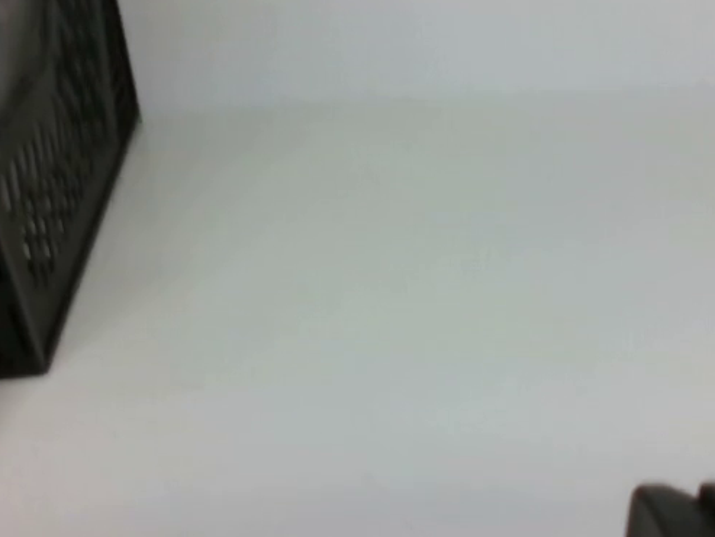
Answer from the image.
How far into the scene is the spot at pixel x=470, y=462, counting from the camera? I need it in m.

0.336 metres.

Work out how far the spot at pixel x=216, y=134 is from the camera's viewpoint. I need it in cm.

56.9 centimetres.

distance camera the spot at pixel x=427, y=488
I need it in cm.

32.6 centimetres.

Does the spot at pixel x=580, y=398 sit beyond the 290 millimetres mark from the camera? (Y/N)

Y.

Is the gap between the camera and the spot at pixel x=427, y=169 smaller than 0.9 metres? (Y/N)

Y.

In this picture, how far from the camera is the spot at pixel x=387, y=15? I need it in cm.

57.2 centimetres.

